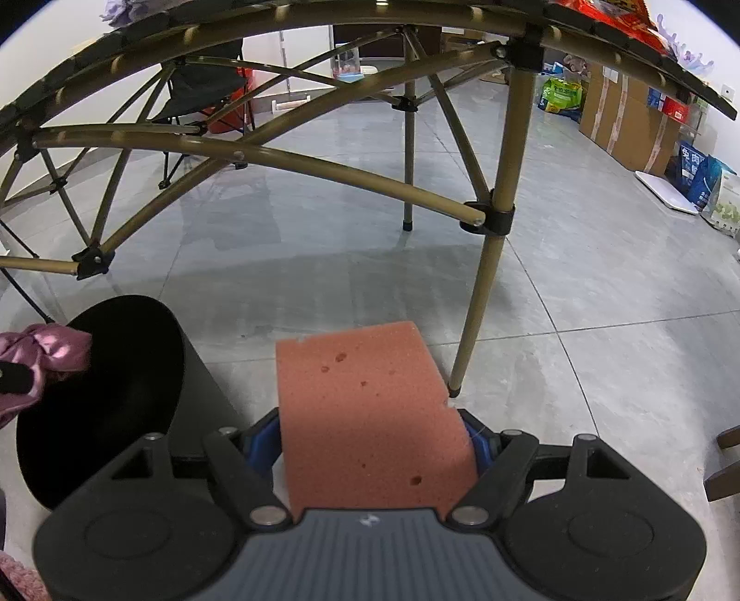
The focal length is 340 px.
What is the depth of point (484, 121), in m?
1.360
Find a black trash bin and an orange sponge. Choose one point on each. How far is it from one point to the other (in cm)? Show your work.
Black trash bin: at (147, 380), depth ~ 35.6 cm
Orange sponge: at (371, 431), depth ~ 11.5 cm
Gap in the image plane ~ 27.7 cm
Depth gap = 35.6 - 11.5 = 24.1 cm
Distance = sqrt(gap in the image plane**2 + depth gap**2) = sqrt(27.7**2 + 24.1**2) = 36.7 cm
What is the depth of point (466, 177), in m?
0.953
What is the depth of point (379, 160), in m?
1.020
